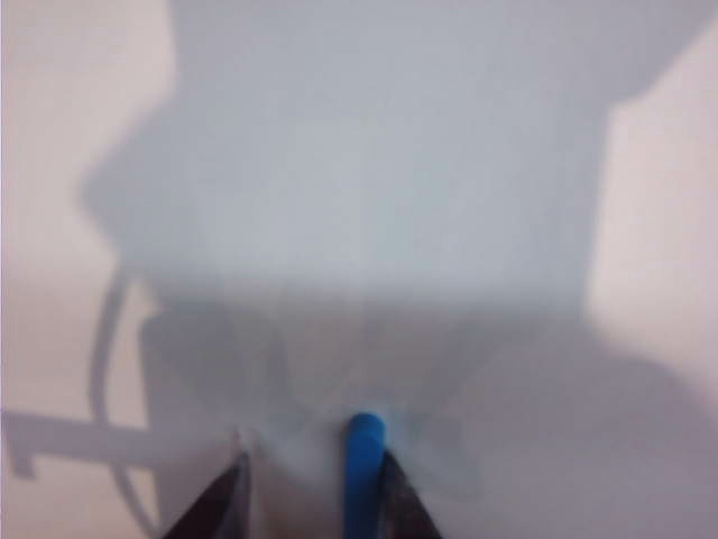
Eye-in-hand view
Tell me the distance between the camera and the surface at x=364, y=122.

2.7 inches.

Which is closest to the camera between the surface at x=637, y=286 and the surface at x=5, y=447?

The surface at x=637, y=286.

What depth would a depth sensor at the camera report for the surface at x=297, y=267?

3.0 inches.

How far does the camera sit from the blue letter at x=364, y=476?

3.4 inches.

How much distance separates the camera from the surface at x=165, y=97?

2.7 inches.

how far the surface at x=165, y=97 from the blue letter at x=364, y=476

2.6 inches.

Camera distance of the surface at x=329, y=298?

3.0 inches.

